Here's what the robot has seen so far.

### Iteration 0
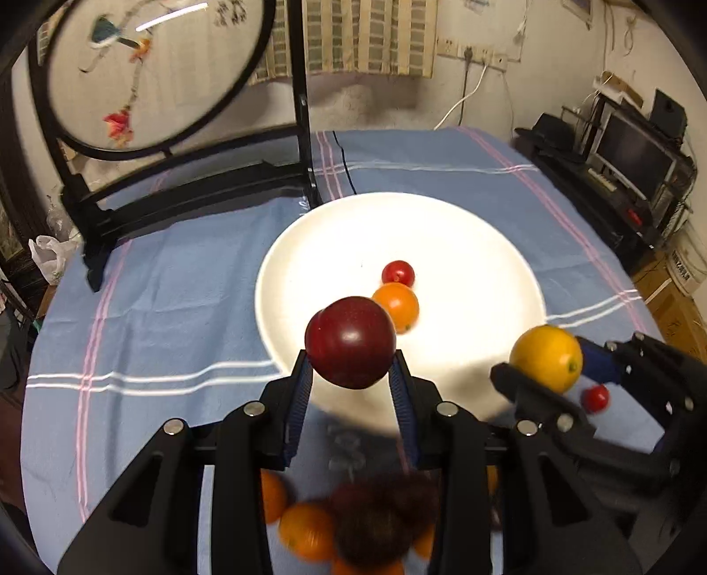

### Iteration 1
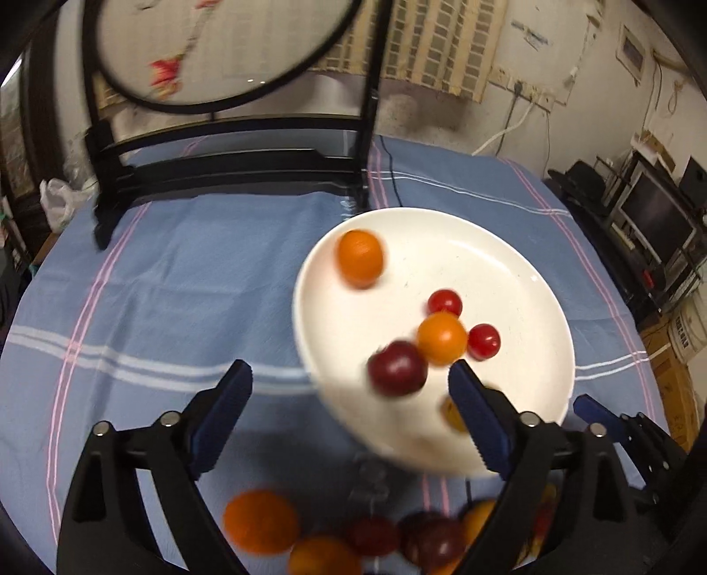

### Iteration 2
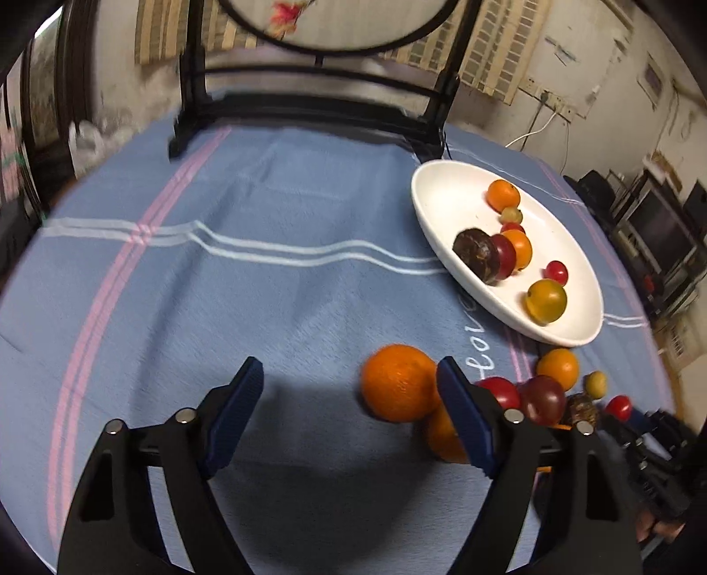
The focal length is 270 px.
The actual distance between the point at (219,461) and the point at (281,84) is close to 110.5 centimetres.
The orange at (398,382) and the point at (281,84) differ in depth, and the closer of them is the orange at (398,382).
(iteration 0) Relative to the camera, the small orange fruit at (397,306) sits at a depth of 20.1 centimetres.
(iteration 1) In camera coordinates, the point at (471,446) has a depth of 15.4 centimetres.
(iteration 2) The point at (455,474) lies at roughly 12.5 centimetres from the camera.
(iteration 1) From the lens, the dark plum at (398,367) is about 15.8 centimetres away.
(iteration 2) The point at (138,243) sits 17.3 centimetres from the camera.
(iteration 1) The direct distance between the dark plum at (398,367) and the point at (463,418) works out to 6.7 centimetres.
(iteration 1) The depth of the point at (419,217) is 27.9 centimetres.
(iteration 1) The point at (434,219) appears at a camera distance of 28.1 centimetres.
